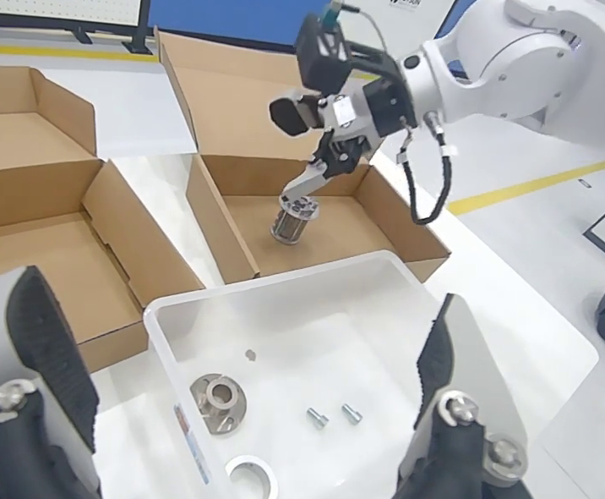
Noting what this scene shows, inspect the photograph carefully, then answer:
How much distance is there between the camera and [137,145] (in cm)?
149.7

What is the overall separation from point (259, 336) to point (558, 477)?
48.44 inches

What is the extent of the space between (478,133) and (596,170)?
1.118 meters

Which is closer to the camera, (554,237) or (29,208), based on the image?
(29,208)

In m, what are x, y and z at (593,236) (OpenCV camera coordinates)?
(1.637, -0.069, 2.538)

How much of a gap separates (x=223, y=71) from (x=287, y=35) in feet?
7.034

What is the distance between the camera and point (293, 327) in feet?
1.561

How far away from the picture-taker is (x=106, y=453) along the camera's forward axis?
297mm

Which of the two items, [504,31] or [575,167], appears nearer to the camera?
[504,31]

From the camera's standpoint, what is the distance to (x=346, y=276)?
1.525 feet

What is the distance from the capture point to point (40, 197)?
1.340ft

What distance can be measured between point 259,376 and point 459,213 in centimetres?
194.6

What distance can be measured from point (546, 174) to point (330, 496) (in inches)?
125.02

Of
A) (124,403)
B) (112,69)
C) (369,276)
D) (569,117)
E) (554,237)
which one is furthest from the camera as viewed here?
(554,237)

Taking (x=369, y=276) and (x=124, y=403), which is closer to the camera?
(x=124, y=403)

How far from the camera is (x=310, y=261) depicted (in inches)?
22.50

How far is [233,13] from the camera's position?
2.245 meters

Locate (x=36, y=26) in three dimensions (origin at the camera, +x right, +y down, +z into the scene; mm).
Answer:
(-1201, -1032, 1698)

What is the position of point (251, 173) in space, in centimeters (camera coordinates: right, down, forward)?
(-7.3, -10.9, 59.0)

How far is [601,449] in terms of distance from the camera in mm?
1367

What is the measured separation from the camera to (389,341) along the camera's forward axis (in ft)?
1.641

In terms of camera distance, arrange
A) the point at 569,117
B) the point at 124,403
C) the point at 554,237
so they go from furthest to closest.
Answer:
the point at 554,237 > the point at 569,117 > the point at 124,403

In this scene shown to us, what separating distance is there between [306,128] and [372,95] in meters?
0.085
